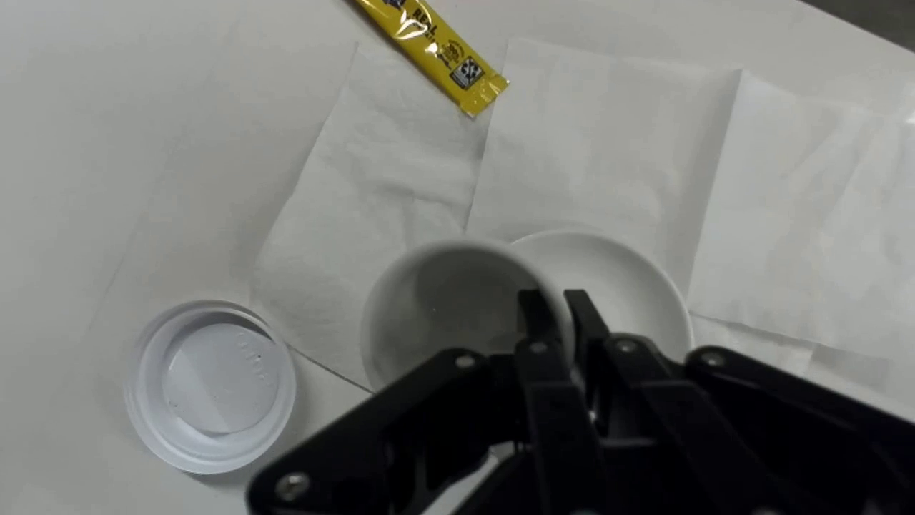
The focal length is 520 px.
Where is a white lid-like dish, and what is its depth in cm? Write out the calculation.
Position in the image: (211, 378)
Edges: (183, 469), (239, 306)
Span in the image = √((239 − 183)² + (469 − 306)²) = 172 px
True span ≈ 9.3 cm
Distance from the camera = focal length × true span ÷ span in the image = 520 × 9.3 ÷ 172 = 28.1 cm
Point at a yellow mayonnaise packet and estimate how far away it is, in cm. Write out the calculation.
Position in the image: (437, 48)
Edges: (414, 61), (448, 26)
Span in the image = √((448 − 414)² + (61 − 26)²) = 49 px
True span ≈ 2.6 cm
Distance from the camera = focal length × true span ÷ span in the image = 520 × 2.6 ÷ 49 = 27.6 cm
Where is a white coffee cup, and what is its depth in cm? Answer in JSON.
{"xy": [443, 297], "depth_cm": 20.5}
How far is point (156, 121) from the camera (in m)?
0.296
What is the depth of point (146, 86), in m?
0.296
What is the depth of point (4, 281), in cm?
30.7
